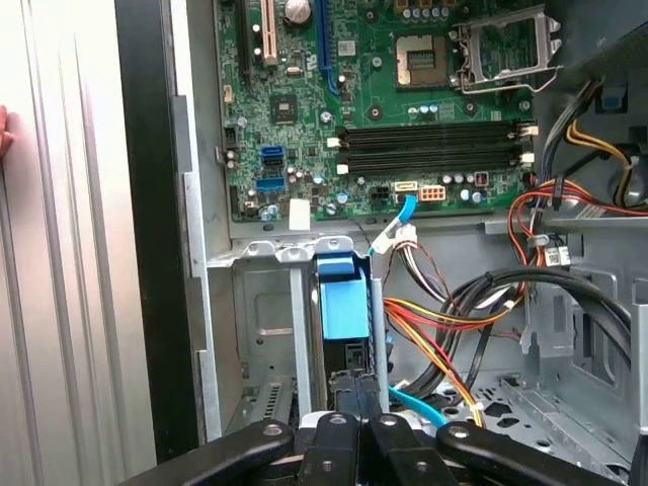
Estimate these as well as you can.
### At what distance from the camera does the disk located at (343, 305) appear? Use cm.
roughly 18.7 cm

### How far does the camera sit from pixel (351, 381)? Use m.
roughly 0.170 m

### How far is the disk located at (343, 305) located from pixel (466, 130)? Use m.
roughly 0.208 m

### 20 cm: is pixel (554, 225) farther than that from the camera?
yes

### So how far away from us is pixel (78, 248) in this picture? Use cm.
roughly 34.6 cm

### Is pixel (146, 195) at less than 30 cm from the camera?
yes

